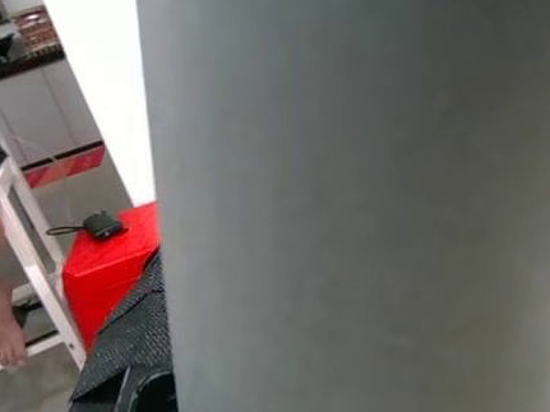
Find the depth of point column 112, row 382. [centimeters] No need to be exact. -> 7cm
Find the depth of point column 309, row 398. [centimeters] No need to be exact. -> 6cm
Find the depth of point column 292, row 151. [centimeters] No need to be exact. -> 5cm
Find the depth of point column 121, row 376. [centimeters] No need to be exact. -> 7cm
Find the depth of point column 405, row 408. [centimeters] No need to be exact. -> 6cm
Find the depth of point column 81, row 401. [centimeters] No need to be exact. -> 7cm
